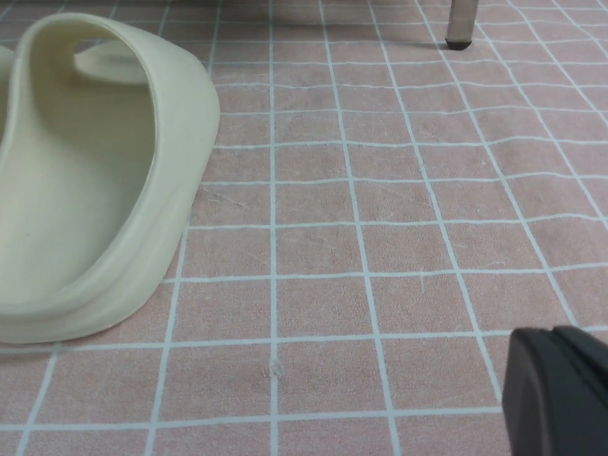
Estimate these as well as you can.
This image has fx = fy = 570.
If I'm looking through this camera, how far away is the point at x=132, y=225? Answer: About 27.4 centimetres from the camera.
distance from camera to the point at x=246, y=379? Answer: Its depth is about 25.7 centimetres.
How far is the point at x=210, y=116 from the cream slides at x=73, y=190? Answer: 10.2 centimetres
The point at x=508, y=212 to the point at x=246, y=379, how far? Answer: 18.5 centimetres or so.
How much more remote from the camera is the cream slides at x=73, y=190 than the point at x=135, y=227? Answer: By about 4.4 centimetres.
